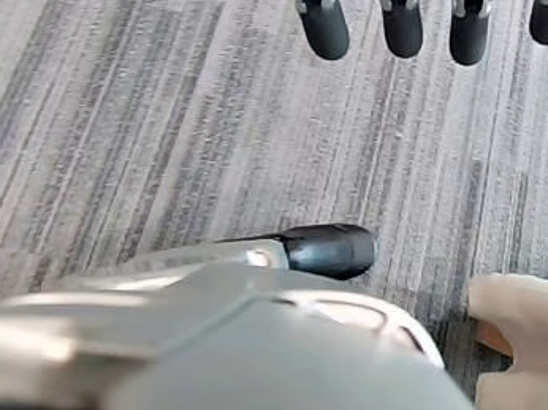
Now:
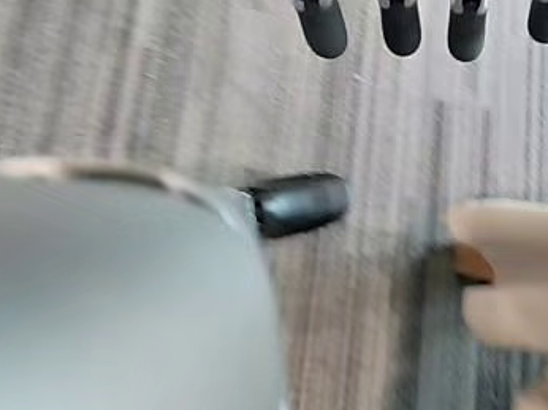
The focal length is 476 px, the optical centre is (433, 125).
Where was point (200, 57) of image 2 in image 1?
[253, 106]
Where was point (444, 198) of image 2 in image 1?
[472, 262]
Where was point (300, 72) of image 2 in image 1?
[344, 125]
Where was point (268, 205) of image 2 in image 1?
[294, 253]
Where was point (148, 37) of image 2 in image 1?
[210, 85]
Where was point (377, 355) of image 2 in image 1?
out of view
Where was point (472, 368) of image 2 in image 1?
out of view
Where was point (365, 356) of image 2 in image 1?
out of view
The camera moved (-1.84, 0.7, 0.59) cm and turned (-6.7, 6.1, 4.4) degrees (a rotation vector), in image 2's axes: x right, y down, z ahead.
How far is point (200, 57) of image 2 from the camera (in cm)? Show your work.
In image 1: (253, 106)
Lens distortion: small
Corrected for the turn = (253, 106) rotated by (6.7, -6.1, -4.4) degrees = (187, 64)
Parallax in x = 187 − 200 = -13 px
Pixels from centre = 187 − 433 = -246 px
Depth = (focal length × move right − pixels from centre × move ahead) ÷ parallax = (476 × (-1.84) − (-246) × 0.59) ÷ (-13) = (-875.84 − (-145.14)) ÷ (-13) = -730.7 ÷ (-13) = 56.2 cm
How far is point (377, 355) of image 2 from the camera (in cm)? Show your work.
In image 1: out of view, so can't triangulate
Depth by eye ≈ 58.0 cm
